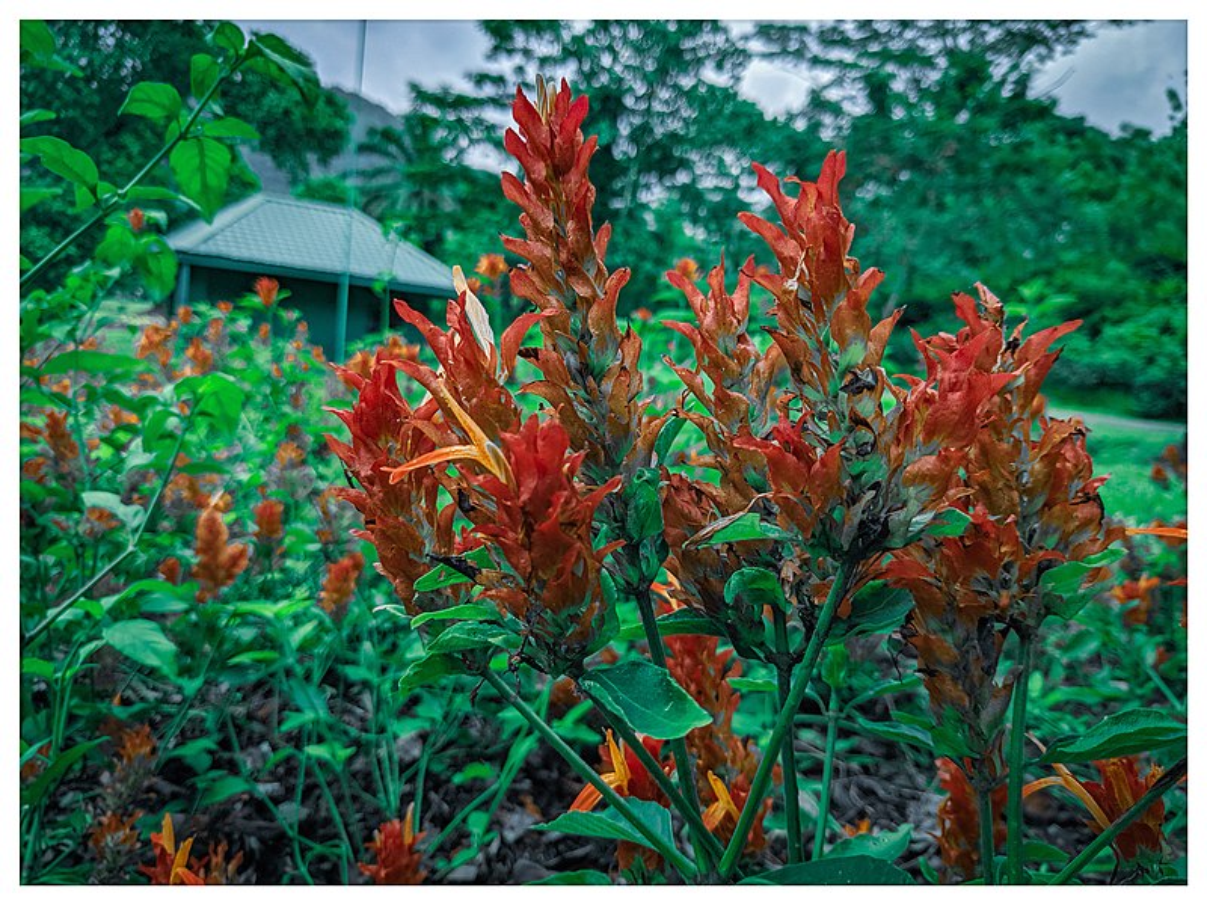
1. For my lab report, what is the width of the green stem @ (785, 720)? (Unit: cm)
roughly 0.6 cm
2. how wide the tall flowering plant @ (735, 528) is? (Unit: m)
roughly 0.373 m
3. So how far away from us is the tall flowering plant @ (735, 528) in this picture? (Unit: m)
roughly 0.468 m
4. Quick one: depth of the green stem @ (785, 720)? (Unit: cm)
roughly 49.3 cm
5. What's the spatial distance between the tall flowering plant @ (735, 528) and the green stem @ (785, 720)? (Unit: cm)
roughly 10.2 cm
